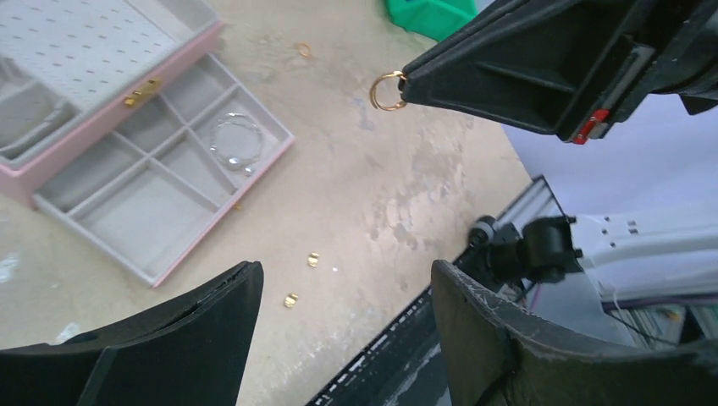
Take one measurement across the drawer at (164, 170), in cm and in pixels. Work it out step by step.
Physical size ≈ 22.1 cm
Edge pixels: (92, 243), (246, 89)
Apparent size = √((246 - 92)² + (243 - 89)²) = 218 px
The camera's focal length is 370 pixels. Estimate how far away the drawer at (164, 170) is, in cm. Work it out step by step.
Distance = focal length × physical size / apparent size = 370 × 22.1 / 218 = 37.5 cm
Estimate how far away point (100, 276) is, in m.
0.31
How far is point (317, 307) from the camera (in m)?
0.41
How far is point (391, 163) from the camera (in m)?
0.55
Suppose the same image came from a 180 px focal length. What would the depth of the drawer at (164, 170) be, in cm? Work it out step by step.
Distance = focal length × physical size / apparent size = 180 × 22.1 / 218 = 18.2 cm
